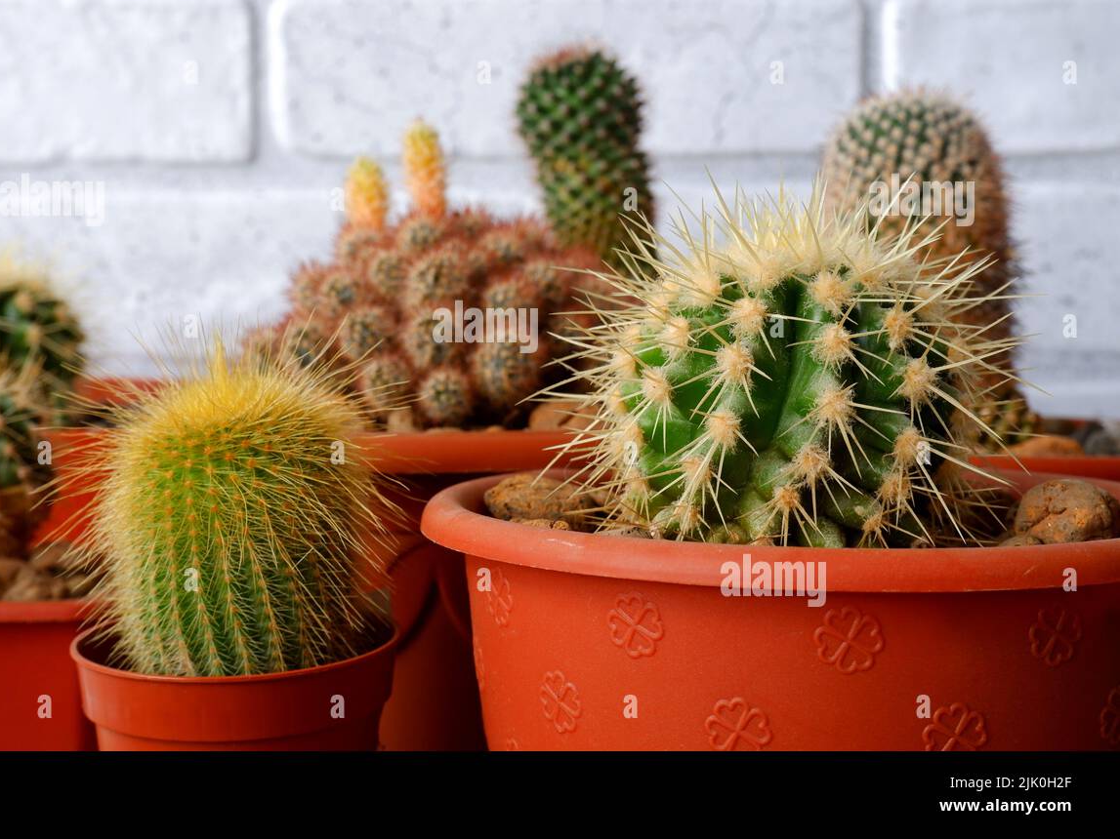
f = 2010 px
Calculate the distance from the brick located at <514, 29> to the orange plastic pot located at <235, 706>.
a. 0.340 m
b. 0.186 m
a
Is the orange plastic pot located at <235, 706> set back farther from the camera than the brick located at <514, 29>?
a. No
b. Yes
a
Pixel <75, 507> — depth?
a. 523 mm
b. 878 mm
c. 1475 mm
a
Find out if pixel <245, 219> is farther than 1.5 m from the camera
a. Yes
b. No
b
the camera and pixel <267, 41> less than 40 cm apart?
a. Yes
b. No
b
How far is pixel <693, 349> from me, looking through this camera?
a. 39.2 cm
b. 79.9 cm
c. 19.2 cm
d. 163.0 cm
a
